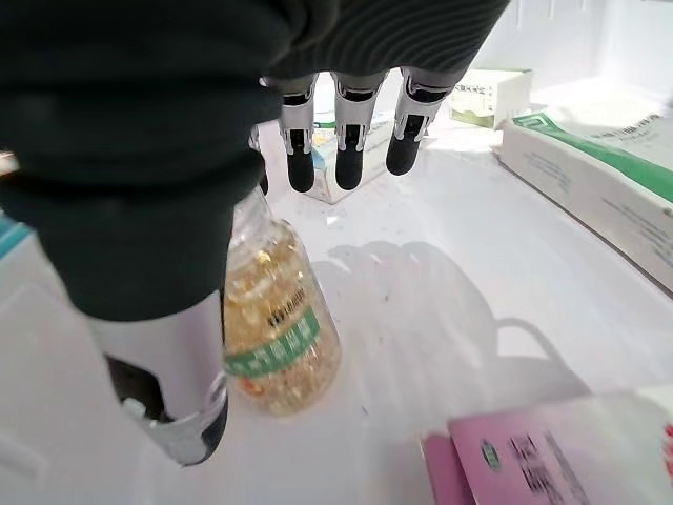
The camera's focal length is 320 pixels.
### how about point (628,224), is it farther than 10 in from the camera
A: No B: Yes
A

